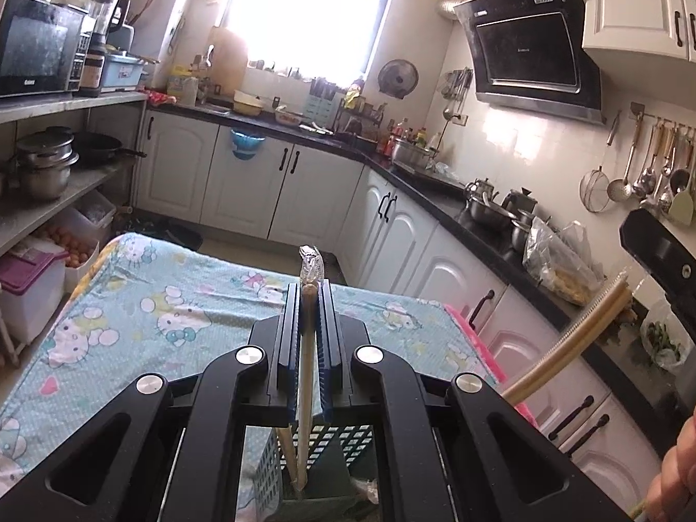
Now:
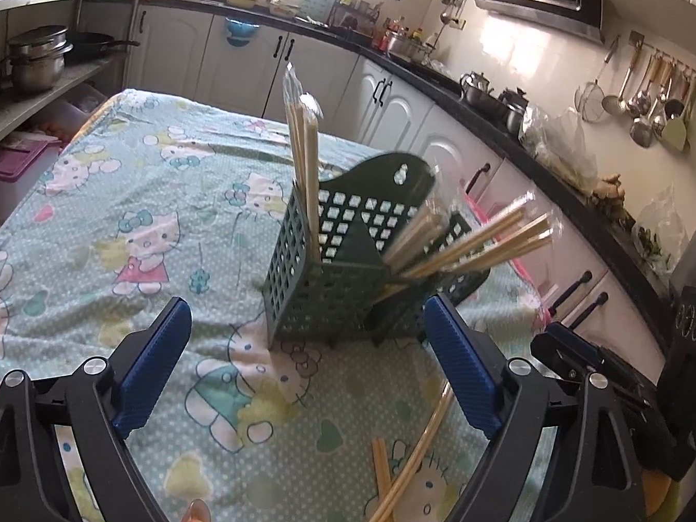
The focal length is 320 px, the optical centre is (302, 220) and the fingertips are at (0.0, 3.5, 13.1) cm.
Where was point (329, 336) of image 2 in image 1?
[312, 521]
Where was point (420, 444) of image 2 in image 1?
out of view
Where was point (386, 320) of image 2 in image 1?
[368, 506]
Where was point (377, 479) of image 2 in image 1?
out of view
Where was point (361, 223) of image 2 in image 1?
[337, 444]
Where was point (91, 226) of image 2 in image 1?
[93, 408]
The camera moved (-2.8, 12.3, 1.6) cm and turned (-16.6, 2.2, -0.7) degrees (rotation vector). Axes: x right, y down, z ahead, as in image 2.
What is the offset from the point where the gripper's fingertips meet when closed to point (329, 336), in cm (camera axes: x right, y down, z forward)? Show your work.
Match in image 1: (312, 521)
Lens distortion: too large to triangulate
Depth by eye ≈ 27.2 cm
Right of the camera ≈ 2.4 cm
Down from the camera ≈ 10.4 cm
Offset = (right, down, depth) - fingertips = (2.4, 10.4, 27.2) - (0.0, 3.5, 13.1) = (2.4, 6.9, 14.1) cm
If I closed now, would that point be between the fingertips? no
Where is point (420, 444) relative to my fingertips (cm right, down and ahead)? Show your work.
Match in image 1: out of view, so can't triangulate
Depth by eye ≈ 20.5 cm
Right of the camera ≈ 9.8 cm
Down from the camera ≈ 18.7 cm
Offset = (right, down, depth) - fingertips = (9.8, 18.7, 20.5) - (0.0, 3.5, 13.1) = (9.8, 15.2, 7.4) cm
If I closed now, would that point be between the fingertips? no
